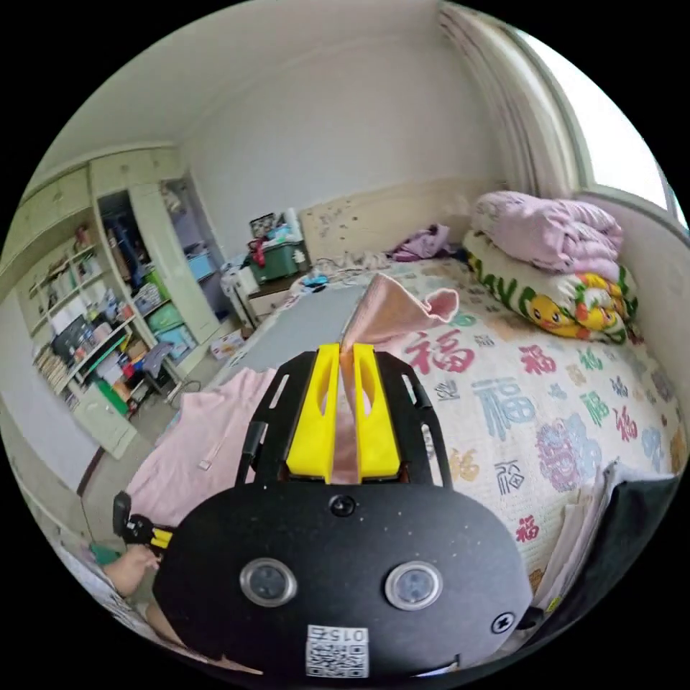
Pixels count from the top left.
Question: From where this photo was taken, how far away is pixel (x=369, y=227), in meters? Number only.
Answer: 2.50

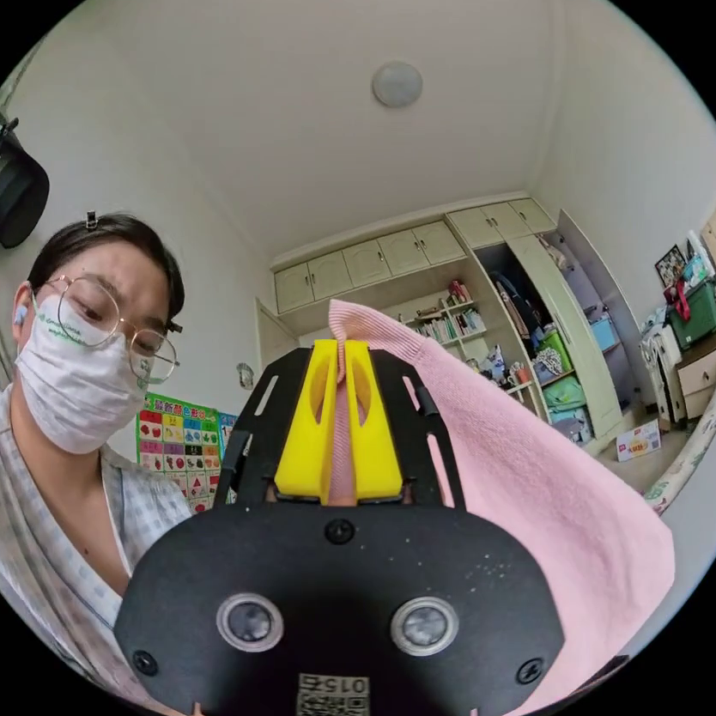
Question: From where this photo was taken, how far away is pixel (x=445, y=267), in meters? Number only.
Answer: 3.66

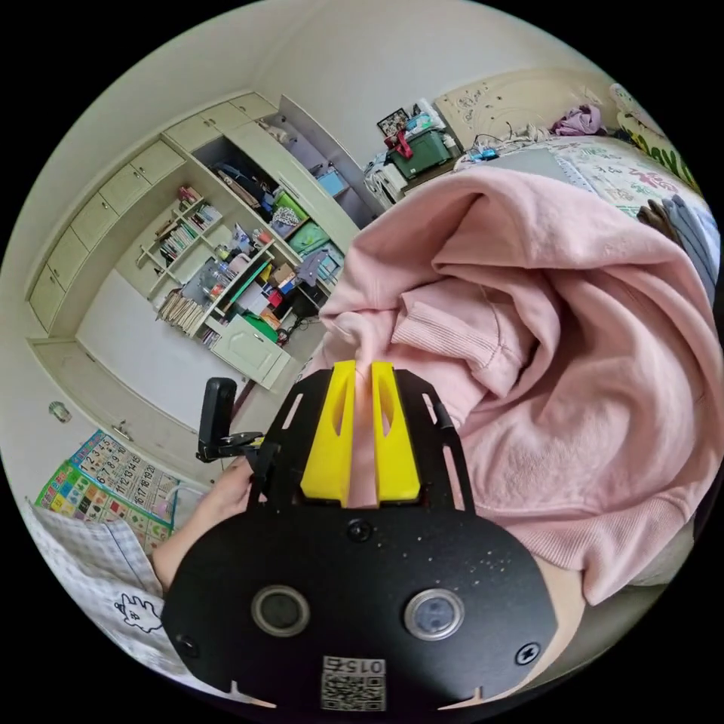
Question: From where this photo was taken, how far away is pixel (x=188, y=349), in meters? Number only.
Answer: 2.93

